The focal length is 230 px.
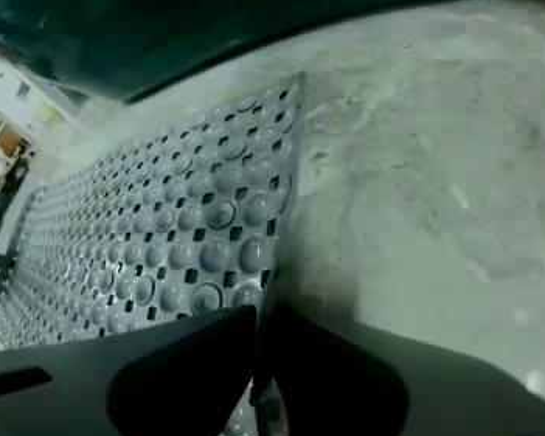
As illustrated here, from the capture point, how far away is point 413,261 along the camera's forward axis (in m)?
0.104

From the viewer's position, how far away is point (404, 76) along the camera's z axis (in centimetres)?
14.4

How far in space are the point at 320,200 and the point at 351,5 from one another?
0.235 m

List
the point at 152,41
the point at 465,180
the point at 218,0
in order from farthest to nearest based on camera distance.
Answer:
the point at 152,41, the point at 218,0, the point at 465,180

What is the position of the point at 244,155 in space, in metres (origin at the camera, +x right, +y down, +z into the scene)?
(-0.019, -0.041, 0.152)

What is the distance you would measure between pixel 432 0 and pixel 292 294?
0.319 meters

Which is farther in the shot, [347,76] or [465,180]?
[347,76]

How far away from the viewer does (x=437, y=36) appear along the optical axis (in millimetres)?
144

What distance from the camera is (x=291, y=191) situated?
0.475ft

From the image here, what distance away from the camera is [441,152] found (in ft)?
0.376

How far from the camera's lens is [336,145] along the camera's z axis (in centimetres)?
14.8

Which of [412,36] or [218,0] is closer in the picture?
[412,36]

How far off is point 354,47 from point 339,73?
4.3 centimetres

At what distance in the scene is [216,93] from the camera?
0.247 meters

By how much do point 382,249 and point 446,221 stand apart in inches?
1.39

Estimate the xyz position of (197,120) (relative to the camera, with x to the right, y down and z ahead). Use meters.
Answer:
(-0.067, -0.086, 0.191)

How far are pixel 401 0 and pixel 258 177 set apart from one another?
0.259m

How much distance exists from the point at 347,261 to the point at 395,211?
0.119 ft

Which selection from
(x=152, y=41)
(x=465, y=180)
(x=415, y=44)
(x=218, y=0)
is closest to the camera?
(x=465, y=180)

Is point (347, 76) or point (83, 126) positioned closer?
point (347, 76)

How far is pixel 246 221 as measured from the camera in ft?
0.453

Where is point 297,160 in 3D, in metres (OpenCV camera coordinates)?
(0.017, -0.038, 0.154)

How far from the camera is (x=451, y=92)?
4.84 inches
